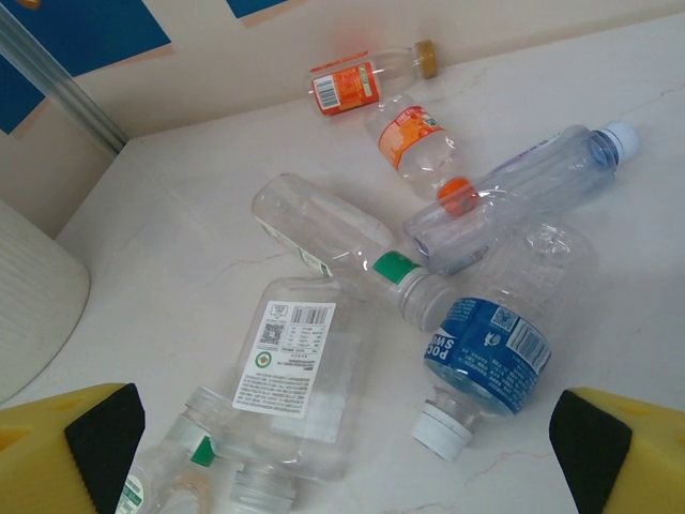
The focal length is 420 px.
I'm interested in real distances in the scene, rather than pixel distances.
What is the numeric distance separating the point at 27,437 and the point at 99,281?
551 mm

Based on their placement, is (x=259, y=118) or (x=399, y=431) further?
(x=259, y=118)

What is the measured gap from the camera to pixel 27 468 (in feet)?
0.205

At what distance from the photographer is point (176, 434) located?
1.025ft

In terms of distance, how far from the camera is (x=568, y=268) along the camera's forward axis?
252 mm

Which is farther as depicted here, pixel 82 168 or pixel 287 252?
pixel 82 168

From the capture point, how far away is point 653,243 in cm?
29.1

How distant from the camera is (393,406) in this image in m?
0.297

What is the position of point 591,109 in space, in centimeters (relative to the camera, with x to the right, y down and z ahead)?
(23.1, -13.6, 38.4)

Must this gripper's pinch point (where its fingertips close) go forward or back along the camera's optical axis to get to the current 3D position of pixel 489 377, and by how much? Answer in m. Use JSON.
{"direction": "forward", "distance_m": 0.132}

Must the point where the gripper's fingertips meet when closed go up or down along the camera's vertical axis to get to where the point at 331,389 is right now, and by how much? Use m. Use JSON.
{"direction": "down", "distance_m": 0.057}

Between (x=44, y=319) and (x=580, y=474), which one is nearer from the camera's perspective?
(x=580, y=474)

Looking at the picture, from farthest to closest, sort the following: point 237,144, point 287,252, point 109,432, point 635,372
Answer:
point 237,144 → point 287,252 → point 635,372 → point 109,432

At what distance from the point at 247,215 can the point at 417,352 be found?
0.279 metres

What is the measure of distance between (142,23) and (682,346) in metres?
0.711

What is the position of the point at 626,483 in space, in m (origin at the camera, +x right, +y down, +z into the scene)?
(0.049, 0.039, 0.071)

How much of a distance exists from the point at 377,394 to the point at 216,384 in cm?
15.2

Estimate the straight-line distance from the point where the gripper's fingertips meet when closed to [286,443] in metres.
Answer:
0.189

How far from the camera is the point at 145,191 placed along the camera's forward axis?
648 mm

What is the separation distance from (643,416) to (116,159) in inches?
34.26

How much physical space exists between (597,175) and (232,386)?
0.305 m

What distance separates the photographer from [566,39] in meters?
0.462

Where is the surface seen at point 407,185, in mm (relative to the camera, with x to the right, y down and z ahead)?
(67, -71, 422)

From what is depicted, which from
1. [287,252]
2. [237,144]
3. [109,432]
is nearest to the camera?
[109,432]

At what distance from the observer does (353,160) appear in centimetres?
48.1

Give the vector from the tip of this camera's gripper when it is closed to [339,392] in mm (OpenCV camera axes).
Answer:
(-2, 63, 204)

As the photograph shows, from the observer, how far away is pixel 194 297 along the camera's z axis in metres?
0.453
